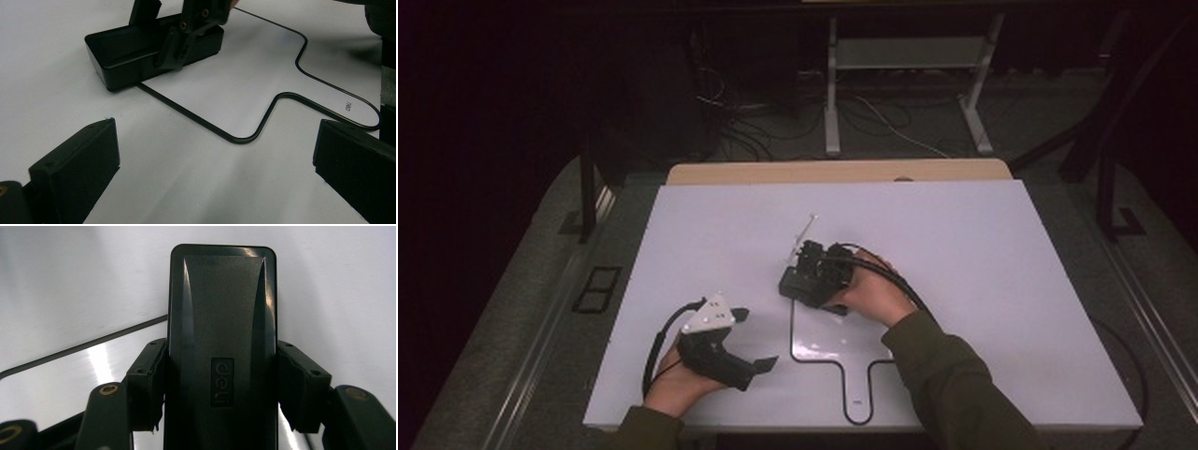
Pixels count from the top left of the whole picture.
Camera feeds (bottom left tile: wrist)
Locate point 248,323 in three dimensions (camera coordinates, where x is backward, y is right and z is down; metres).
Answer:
(-0.079, 0.020, -0.006)

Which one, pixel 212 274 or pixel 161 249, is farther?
pixel 161 249

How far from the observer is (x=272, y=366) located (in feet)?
0.257

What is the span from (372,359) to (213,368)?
117 mm

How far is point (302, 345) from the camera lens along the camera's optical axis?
4.95 inches

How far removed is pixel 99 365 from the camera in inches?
4.54

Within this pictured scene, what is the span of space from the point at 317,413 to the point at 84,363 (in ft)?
0.377

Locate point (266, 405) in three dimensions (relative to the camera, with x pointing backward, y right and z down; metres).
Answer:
(-0.076, 0.026, 0.025)

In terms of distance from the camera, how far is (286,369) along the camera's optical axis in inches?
2.90

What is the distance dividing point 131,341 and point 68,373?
0.040 metres

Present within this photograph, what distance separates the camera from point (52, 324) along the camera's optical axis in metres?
0.118

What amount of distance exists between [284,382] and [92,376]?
0.100m

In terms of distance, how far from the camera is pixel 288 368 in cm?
7.2

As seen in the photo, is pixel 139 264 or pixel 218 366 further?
pixel 139 264

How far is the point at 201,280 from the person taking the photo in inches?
3.14

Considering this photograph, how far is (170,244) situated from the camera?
128mm
